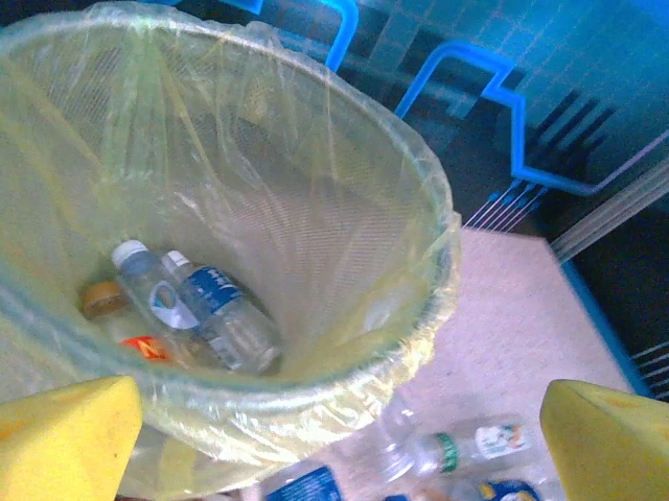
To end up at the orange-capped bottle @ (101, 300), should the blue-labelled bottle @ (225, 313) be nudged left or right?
left
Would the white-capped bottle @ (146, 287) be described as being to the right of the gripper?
nope
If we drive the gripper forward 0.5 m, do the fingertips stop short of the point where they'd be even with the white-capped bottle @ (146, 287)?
nope
